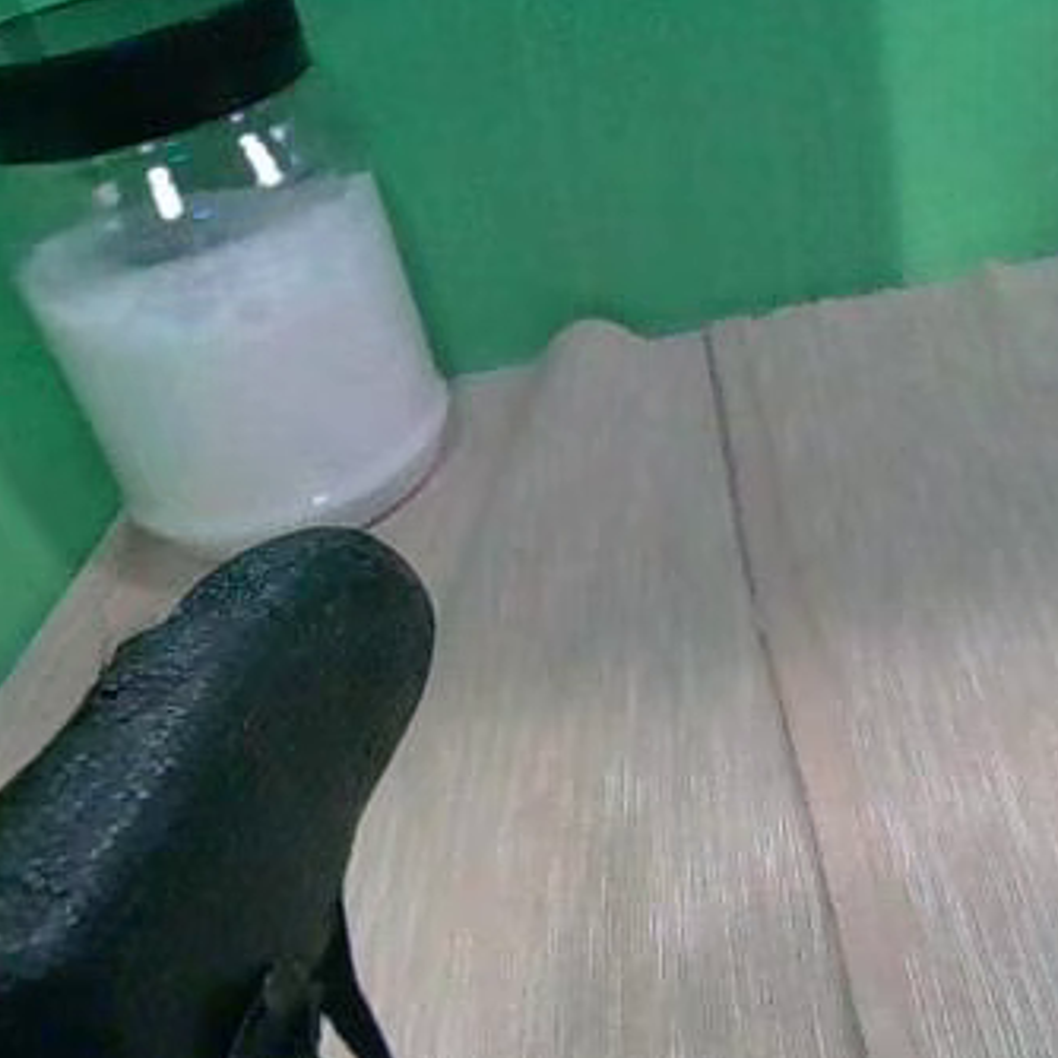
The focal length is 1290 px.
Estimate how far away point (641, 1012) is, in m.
0.252
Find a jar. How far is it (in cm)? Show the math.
Position in the image: (204, 258)
Endpoints: (38, 327), (381, 196)
Apparent size = sqrt((381 - 38)^2 + (327 - 196)^2) = 367 px
Actual size: about 10.8 cm
Depth = focal length * actual size / apparent size = 1290 * 10.8 / 367 = 38.0 cm
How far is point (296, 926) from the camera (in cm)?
7.8
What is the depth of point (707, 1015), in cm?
24.9
